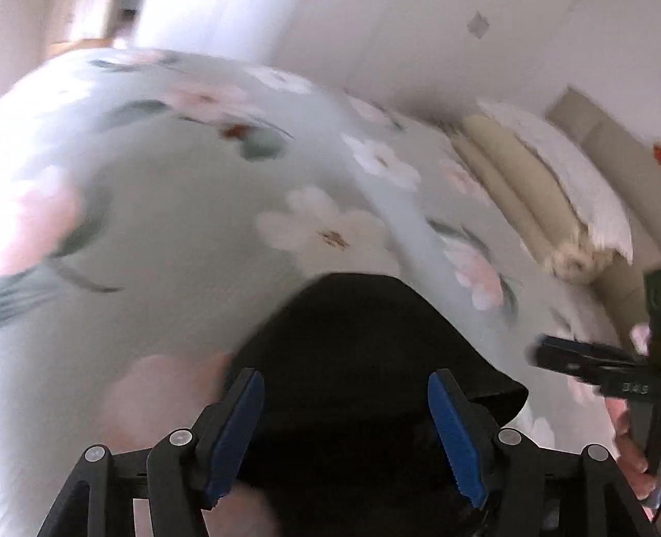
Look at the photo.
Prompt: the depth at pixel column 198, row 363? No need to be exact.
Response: 240 mm.

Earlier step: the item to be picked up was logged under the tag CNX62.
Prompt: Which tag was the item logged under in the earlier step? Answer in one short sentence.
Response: The item was logged under the tag CNX62.

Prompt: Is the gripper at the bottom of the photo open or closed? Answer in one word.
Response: Open

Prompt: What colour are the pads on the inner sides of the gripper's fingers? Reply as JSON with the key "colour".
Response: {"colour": "blue"}

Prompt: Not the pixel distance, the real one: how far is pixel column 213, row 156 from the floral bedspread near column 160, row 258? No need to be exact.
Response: 201 mm.

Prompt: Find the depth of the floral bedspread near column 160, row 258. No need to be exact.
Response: 283 mm.

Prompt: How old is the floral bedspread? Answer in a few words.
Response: Can't tell from the photo.

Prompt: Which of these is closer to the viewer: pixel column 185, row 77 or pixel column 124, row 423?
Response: Pixel column 124, row 423.

